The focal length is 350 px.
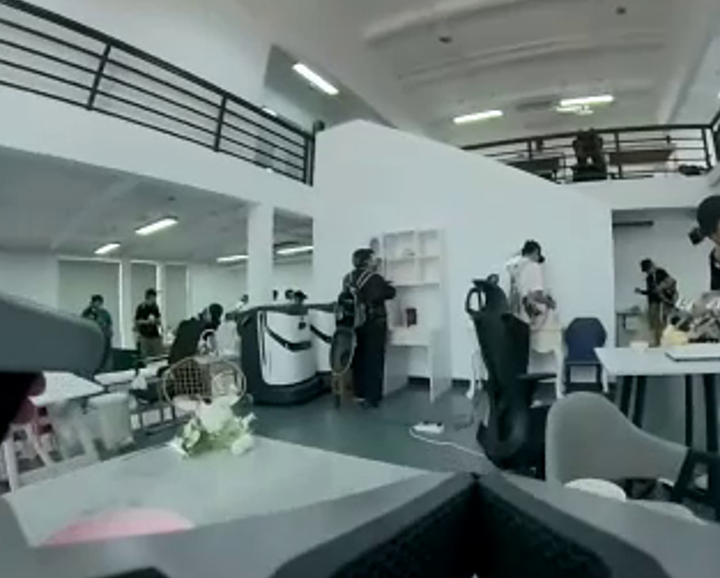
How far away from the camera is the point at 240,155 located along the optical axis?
14.750ft

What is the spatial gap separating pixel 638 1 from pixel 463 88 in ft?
12.81

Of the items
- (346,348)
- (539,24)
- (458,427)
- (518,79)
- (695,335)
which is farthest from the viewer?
(518,79)

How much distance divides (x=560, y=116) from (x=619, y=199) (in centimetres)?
402.2

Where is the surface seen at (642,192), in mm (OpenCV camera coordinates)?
(3755, -1425, 3559)

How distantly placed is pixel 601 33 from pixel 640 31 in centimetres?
71.2

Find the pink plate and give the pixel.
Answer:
(109, 526)

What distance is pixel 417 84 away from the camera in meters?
6.85

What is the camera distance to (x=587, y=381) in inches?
112.30

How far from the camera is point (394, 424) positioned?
9.571ft

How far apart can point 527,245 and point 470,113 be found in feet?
18.24

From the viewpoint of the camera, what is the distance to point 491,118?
732.7cm

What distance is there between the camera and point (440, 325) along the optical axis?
3944 mm

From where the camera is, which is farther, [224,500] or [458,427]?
[458,427]

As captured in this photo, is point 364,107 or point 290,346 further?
point 364,107

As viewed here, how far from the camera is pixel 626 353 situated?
136.1cm

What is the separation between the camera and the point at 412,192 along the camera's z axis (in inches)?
163.83

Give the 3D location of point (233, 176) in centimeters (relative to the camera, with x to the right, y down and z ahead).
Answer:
(-151.6, -129.5, 410.2)
